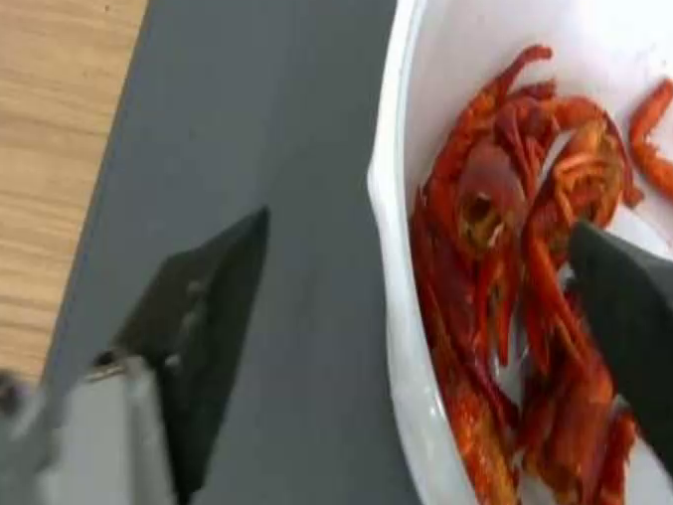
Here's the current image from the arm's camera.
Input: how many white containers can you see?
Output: just one
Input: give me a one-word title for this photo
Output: crayfish
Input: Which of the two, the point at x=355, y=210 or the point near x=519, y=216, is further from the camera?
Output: I'd go with the point at x=355, y=210.
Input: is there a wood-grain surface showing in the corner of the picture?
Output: yes, at the top left
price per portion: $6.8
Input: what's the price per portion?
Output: it's $6.8 per portion.
